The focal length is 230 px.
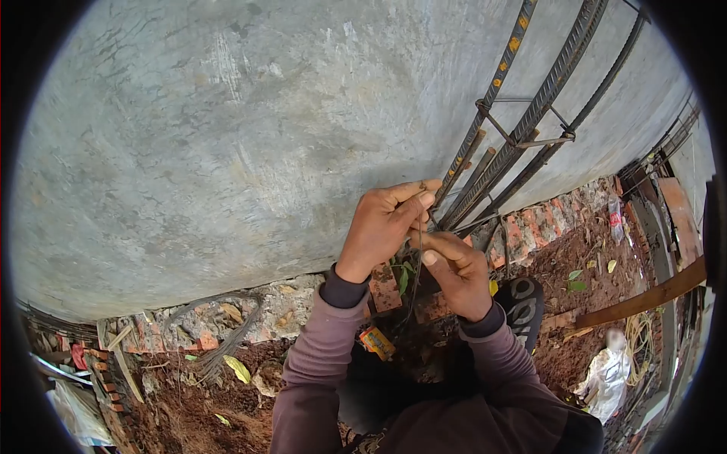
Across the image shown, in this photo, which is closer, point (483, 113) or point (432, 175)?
point (483, 113)

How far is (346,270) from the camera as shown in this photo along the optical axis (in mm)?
251

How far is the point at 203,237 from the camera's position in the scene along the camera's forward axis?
11.76 inches

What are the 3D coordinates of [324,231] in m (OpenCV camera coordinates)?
(-0.081, -0.003, 0.438)

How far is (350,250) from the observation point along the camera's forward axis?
9.97 inches

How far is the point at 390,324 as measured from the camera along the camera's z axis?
0.753 m

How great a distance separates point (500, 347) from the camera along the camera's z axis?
0.882ft

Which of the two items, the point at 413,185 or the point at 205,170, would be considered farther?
the point at 413,185

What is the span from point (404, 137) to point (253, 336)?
2.219ft

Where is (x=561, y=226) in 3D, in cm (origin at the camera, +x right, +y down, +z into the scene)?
(85.4, -3.0, 75.2)

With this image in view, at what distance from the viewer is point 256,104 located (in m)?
0.155

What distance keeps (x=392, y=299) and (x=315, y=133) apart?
0.559 metres

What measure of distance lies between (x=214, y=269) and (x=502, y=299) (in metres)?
0.616

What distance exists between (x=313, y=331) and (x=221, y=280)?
377mm

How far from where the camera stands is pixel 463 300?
25.0 centimetres

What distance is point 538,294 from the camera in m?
0.368

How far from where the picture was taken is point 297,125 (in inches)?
7.65

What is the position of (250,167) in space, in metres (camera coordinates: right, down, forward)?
(-0.124, -0.070, 0.219)

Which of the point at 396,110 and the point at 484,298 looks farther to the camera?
the point at 484,298

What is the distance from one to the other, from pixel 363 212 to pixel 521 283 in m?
0.382

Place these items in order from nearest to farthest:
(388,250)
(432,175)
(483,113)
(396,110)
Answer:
1. (483,113)
2. (396,110)
3. (388,250)
4. (432,175)

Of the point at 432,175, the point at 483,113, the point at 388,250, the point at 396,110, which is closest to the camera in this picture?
the point at 483,113

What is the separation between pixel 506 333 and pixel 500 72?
0.324 m
